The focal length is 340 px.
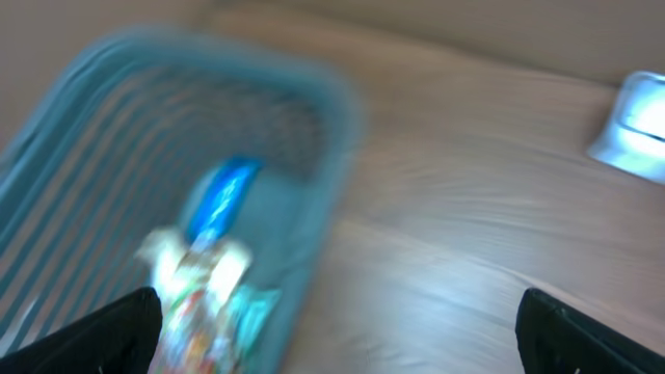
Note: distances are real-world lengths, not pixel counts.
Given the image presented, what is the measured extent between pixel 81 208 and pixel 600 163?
0.74m

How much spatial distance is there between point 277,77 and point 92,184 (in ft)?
0.83

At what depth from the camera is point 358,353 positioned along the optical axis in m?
0.47

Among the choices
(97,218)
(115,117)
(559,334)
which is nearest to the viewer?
(559,334)

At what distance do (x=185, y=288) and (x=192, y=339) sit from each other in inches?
2.62

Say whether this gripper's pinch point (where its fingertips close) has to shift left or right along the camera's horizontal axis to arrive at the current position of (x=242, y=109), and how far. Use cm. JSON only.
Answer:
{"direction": "left", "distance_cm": 10.4}

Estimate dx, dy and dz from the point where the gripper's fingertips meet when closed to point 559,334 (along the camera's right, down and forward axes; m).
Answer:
(0.050, -0.002, -0.022)

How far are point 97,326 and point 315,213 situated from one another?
0.642ft

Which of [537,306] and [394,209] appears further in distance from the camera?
[394,209]

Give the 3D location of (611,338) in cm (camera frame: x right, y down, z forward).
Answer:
(5.5, 3.0, 6.6)

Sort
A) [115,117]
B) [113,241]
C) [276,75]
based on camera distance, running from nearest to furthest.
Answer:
[276,75]
[115,117]
[113,241]

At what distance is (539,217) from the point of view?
523mm

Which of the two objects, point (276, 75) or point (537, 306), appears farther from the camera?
point (276, 75)

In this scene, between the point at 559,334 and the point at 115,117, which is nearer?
the point at 559,334

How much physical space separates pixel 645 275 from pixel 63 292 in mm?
772

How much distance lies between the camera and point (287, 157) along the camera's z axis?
0.47 metres

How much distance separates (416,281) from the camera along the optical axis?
50.4 cm

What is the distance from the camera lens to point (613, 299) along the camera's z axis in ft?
1.56

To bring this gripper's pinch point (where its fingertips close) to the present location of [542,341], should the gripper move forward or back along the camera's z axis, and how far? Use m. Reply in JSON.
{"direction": "back", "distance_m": 0.018}

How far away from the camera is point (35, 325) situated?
1.217 ft

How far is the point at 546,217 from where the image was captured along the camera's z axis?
1.715 ft

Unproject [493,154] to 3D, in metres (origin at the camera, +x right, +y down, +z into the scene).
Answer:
(0.268, -0.058, 0.567)

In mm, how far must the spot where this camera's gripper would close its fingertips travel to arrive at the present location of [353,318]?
427

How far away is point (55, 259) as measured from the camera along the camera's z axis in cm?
37.2

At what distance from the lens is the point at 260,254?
0.52 metres

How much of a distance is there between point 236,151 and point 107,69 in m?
0.19

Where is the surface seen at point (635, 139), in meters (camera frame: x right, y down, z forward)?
(0.444, -0.072, 0.492)
